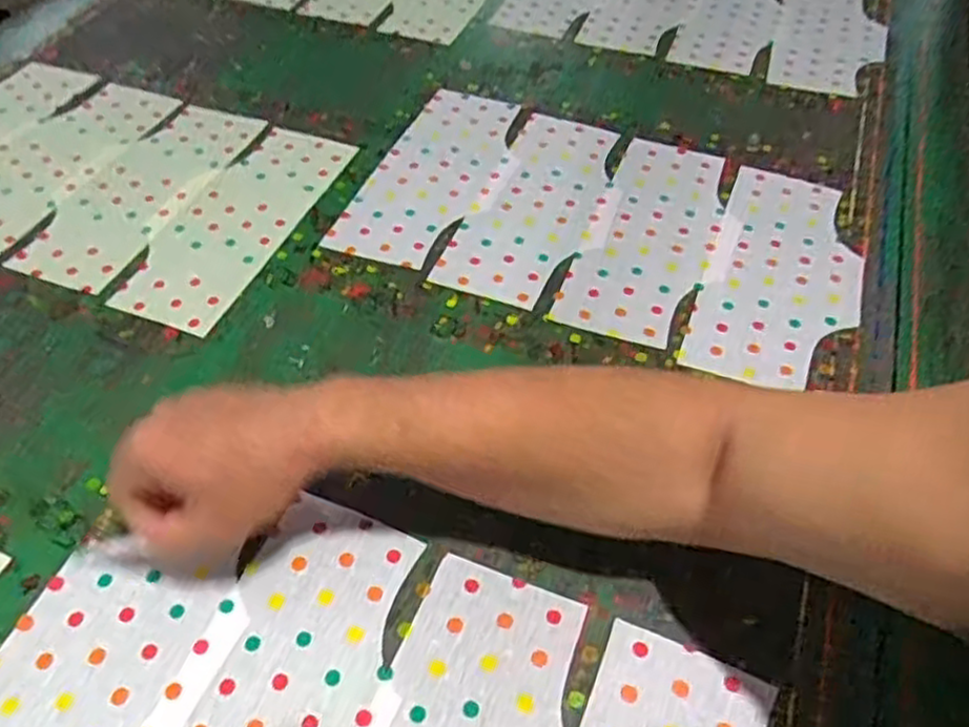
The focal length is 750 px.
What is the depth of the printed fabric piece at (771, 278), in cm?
68.1
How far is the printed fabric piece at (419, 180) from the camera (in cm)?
78.2
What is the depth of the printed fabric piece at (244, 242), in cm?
73.4
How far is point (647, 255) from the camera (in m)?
0.712
